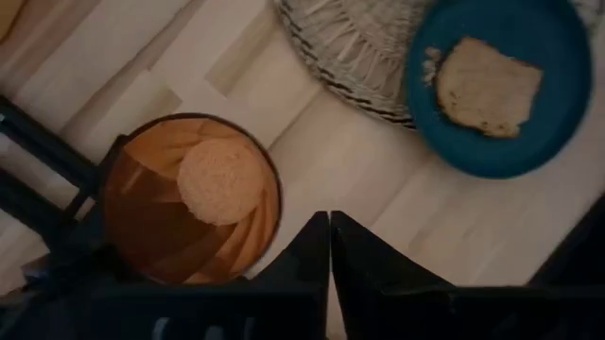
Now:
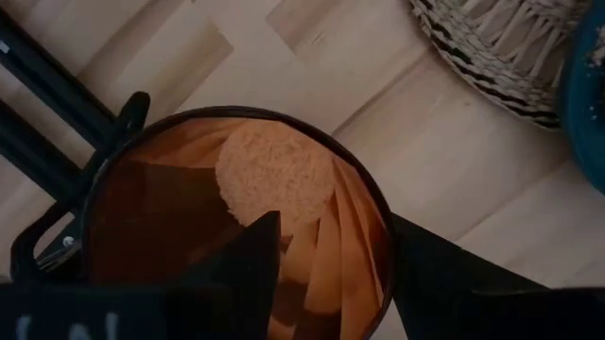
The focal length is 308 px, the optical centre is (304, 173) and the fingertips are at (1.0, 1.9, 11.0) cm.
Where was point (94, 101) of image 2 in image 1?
[72, 152]
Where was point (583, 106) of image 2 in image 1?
[427, 109]
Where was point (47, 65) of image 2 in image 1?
[35, 128]
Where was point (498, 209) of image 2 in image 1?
[395, 195]
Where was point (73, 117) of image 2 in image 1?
[57, 164]
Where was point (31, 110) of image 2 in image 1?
[19, 166]
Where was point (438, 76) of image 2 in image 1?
[332, 105]
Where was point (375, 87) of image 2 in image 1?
[289, 117]
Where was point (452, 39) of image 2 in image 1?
[335, 77]
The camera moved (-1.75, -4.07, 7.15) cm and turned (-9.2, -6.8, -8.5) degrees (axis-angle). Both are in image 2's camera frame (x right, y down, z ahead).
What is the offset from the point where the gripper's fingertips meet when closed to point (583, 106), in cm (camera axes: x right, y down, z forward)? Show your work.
Match in image 1: (427, 109)
Lens distortion: small
With the camera's turn undone = (427, 109) rotated by (9.2, 6.8, 8.5) degrees = (492, 74)
Disparity in x = 492 − 583 = -91 px
Pixels from centre = 492 − 304 = 188 px
Depth = (focal length × move right − pixels from centre × move ahead) ÷ disparity = (308 × (-1.75) − 188 × 7.15) ÷ (-91) = (-539 − 1344.2) ÷ (-91) = -1883.2 ÷ (-91) = 20.7 cm
Right of the camera ≈ 19.0 cm
Down from the camera ≈ -4.6 cm
From the fingertips = (right, down, depth) − fingertips = (19.0, -4.6, 20.7) − (1.0, 1.9, 11.0) = (18.0, -6.5, 9.7) cm
Would closing now pinch that exact spot? no
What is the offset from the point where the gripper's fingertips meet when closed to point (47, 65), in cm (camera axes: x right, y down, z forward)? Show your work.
Match in image 1: (35, 128)
Lens distortion: small
With the camera's turn undone = (35, 128) rotated by (9.2, 6.8, 8.5) degrees = (96, 47)
Disparity in x = 96 − 47 = 49 px
Pixels from centre = 96 − 304 = -208 px
Depth = (focal length × move right − pixels from centre × move ahead) ÷ disparity = (308 × (-1.75) − (-208) × 7.15) ÷ 49 = (-539 − (-1487.2)) ÷ 49 = 948.2 ÷ 49 = 19.4 cm
Right of the camera ≈ -16.5 cm
Down from the camera ≈ -6.9 cm
From the fingertips = (right, down, depth) − fingertips = (-16.5, -6.9, 19.4) − (1.0, 1.9, 11.0) = (-17.5, -8.8, 8.4) cm
Would closing now pinch that exact spot? no
